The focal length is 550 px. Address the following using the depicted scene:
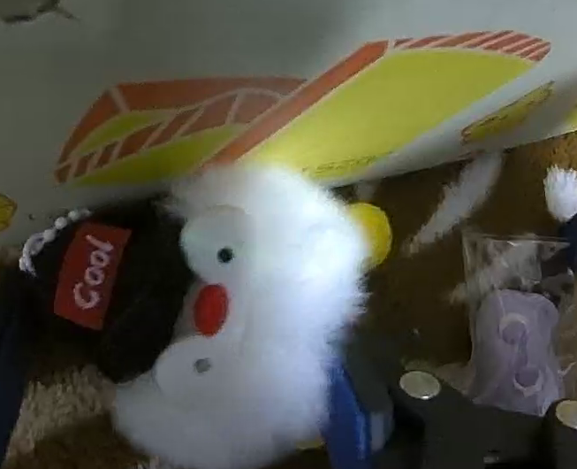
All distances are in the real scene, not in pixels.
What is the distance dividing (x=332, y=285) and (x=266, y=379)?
21 mm

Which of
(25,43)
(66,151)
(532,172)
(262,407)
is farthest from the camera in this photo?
(532,172)

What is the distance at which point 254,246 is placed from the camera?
3.93 inches

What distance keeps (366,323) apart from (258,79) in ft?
0.28

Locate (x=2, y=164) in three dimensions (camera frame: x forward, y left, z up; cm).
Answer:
(7.2, 4.2, 1.0)

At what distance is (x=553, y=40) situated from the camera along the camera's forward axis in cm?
8.9

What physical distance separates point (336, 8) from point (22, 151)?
0.05 meters

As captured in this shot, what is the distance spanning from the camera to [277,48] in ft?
0.21

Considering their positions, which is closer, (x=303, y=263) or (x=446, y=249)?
(x=303, y=263)

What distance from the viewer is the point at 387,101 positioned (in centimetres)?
9.2

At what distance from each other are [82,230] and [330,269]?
0.05 m

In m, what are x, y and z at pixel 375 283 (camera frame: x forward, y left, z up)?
(0.143, -0.023, -0.013)

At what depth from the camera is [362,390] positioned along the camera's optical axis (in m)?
0.09

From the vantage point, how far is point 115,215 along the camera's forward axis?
0.10 metres

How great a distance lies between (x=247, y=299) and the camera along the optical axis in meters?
0.10

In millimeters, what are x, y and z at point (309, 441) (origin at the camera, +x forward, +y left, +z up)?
(100, -6, -40)

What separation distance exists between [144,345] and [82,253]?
0.068ft

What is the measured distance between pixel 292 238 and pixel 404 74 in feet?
0.12

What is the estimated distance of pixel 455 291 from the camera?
14.9cm

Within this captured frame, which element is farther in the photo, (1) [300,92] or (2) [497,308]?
(2) [497,308]

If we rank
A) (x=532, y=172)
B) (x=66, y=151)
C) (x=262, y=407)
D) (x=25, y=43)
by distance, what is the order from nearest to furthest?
(x=25, y=43) → (x=66, y=151) → (x=262, y=407) → (x=532, y=172)

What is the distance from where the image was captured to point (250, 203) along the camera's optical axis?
102 mm
